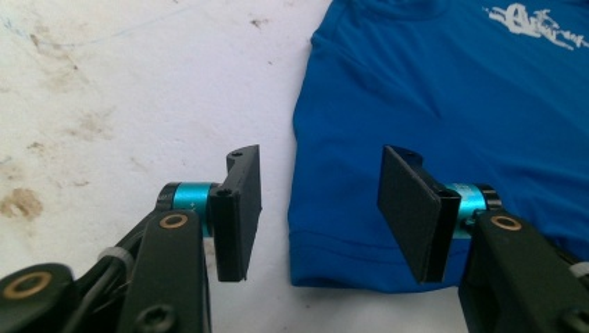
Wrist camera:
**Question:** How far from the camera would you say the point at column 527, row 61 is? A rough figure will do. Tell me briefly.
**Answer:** Around 24 centimetres.

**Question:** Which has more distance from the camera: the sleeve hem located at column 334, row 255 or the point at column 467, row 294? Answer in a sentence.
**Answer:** I think the sleeve hem located at column 334, row 255.

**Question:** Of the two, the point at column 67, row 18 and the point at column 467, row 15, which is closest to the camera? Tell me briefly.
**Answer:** Going with the point at column 67, row 18.

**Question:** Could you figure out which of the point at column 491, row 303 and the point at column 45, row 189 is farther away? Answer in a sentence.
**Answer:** The point at column 45, row 189 is further away.

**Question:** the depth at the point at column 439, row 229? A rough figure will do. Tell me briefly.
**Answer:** Maybe 8 centimetres.

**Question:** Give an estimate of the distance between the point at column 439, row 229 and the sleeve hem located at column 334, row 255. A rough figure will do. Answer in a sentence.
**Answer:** They're about 6 centimetres apart.

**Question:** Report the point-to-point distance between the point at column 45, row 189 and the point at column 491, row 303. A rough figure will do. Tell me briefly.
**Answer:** Approximately 16 centimetres.

